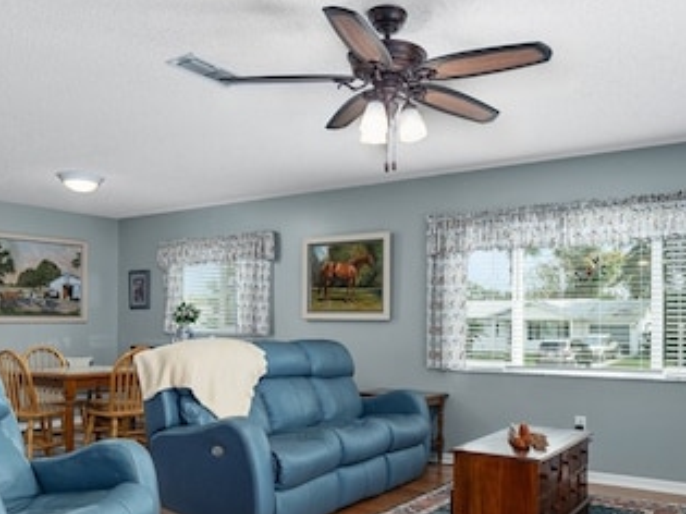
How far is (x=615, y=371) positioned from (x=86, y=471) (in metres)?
3.55

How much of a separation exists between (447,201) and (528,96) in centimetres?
189

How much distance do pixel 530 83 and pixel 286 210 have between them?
134 inches

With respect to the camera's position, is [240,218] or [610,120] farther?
[240,218]

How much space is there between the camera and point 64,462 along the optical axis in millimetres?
2809

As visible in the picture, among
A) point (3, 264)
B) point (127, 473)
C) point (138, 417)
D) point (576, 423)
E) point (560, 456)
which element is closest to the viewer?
point (127, 473)

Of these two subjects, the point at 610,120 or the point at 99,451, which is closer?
the point at 99,451

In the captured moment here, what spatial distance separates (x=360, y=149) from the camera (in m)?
4.87

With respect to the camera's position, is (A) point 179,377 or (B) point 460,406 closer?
(A) point 179,377

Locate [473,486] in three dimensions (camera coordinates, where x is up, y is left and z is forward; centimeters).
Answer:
(-112, -64, 311)

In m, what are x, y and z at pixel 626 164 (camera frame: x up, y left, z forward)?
(0.63, -1.99, 4.69)

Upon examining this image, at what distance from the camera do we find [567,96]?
3.68m

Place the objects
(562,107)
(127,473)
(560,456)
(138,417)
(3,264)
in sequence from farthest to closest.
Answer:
(3,264) > (138,417) > (562,107) > (560,456) > (127,473)

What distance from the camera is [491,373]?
513cm

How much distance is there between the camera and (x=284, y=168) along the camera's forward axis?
550 centimetres

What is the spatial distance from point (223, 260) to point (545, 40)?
452cm

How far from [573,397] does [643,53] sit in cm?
257

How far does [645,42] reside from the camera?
298 centimetres

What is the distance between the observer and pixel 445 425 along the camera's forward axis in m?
5.31

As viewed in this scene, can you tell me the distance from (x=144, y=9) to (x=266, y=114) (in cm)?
135

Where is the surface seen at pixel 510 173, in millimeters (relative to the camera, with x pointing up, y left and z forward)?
(630, -1305, 5222)

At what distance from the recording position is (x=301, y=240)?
636cm

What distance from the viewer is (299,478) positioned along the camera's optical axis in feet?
11.7
